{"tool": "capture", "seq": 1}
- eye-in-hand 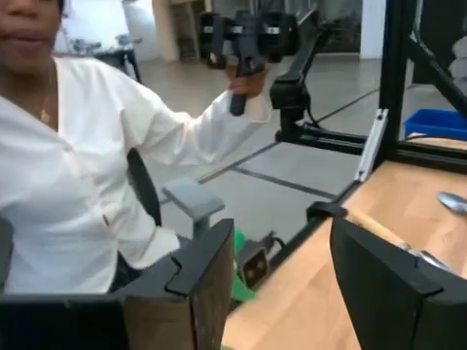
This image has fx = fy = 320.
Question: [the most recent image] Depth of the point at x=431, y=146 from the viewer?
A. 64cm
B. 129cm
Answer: A. 64cm

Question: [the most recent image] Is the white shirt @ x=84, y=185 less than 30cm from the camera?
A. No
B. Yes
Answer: A. No

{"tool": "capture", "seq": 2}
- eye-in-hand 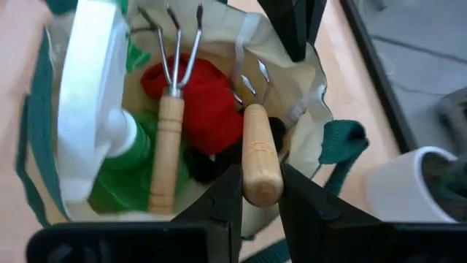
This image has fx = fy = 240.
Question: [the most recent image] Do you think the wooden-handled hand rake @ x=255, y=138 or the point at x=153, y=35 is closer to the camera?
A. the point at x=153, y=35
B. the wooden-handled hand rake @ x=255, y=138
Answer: B. the wooden-handled hand rake @ x=255, y=138

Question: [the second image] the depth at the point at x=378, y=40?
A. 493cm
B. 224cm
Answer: B. 224cm

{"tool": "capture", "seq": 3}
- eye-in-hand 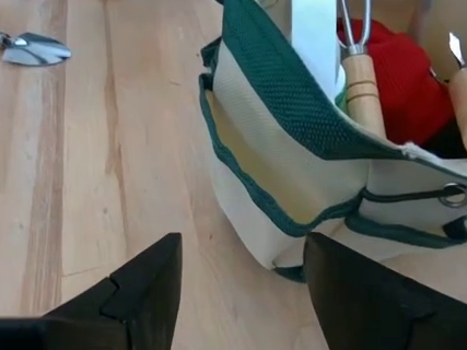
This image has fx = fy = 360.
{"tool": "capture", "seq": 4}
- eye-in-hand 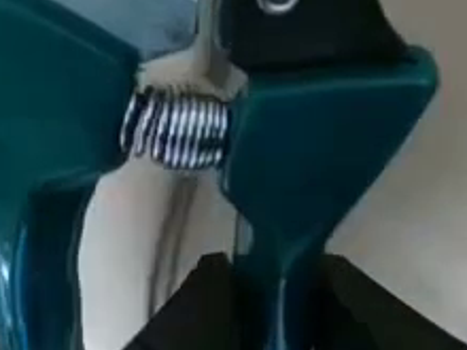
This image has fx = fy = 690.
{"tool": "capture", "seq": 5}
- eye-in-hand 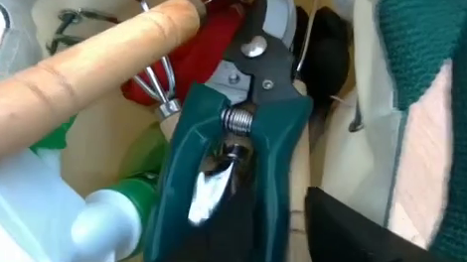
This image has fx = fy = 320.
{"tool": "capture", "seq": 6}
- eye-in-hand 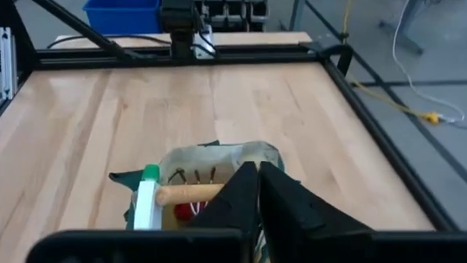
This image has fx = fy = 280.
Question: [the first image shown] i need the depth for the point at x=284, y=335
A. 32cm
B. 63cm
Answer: A. 32cm

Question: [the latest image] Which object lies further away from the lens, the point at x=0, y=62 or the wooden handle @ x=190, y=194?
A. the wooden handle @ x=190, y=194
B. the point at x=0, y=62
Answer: B. the point at x=0, y=62

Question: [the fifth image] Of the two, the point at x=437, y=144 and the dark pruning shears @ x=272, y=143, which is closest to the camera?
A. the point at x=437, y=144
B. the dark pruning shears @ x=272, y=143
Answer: B. the dark pruning shears @ x=272, y=143

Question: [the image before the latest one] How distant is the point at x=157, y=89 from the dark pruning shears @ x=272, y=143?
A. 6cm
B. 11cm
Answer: A. 6cm

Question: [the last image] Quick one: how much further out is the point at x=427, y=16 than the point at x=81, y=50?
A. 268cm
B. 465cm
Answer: A. 268cm

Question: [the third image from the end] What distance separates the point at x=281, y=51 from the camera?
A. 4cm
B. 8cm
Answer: B. 8cm

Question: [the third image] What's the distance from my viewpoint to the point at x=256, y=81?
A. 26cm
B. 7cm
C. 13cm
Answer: C. 13cm

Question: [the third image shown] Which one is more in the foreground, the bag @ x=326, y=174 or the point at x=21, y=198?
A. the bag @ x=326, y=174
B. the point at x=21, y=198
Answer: A. the bag @ x=326, y=174

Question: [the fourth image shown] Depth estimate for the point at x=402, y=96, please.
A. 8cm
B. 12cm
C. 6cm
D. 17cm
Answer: A. 8cm

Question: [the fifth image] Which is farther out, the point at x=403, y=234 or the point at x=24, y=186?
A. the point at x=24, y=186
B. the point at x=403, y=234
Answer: B. the point at x=403, y=234

